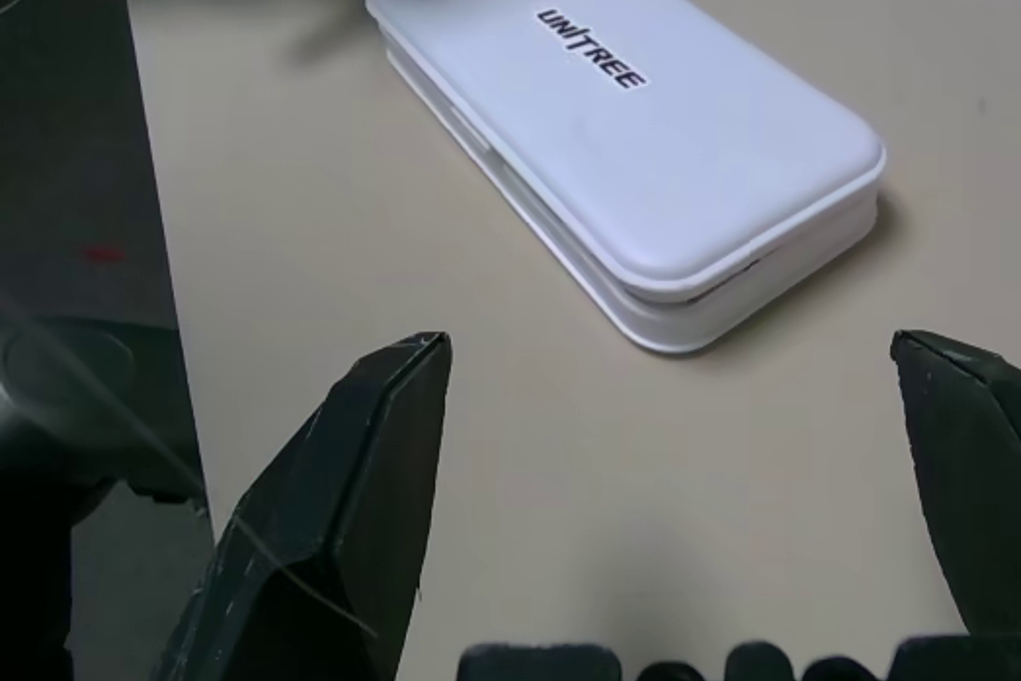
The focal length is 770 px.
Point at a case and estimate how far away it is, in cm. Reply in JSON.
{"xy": [625, 123], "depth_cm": 22.2}
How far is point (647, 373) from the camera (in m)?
0.20
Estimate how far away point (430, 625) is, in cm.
17.3
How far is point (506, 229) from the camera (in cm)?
23.9
